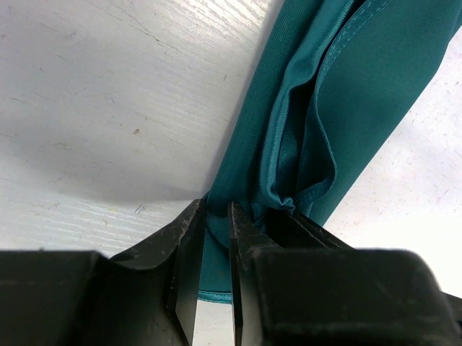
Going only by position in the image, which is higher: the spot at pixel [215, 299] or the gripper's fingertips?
The gripper's fingertips
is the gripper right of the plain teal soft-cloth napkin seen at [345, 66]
No
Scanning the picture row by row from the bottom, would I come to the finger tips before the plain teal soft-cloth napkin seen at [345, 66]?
Yes
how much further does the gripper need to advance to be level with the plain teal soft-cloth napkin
~1.4 inches
